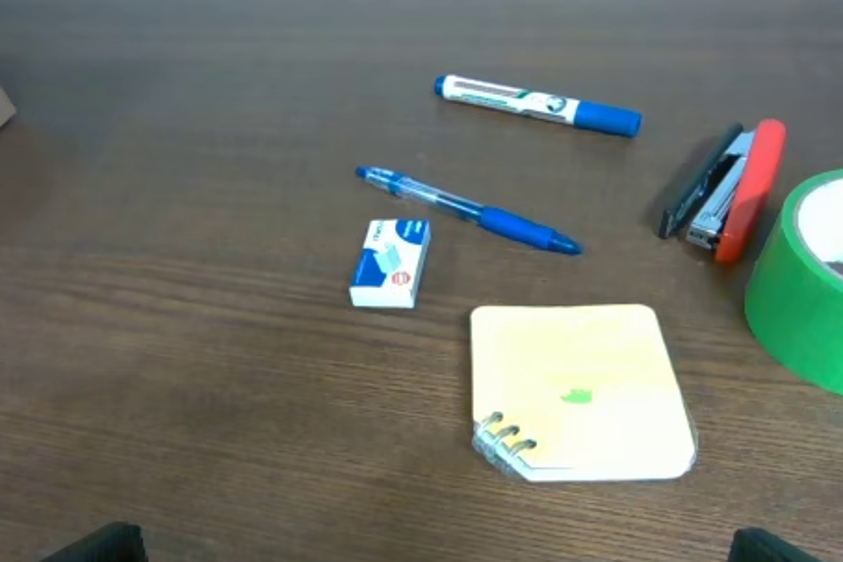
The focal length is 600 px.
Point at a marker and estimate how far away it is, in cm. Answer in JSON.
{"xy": [537, 106], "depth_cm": 38.5}
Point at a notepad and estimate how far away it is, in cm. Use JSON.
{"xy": [582, 394], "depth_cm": 23.9}
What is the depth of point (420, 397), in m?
0.260
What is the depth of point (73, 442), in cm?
25.9
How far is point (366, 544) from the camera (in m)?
0.220
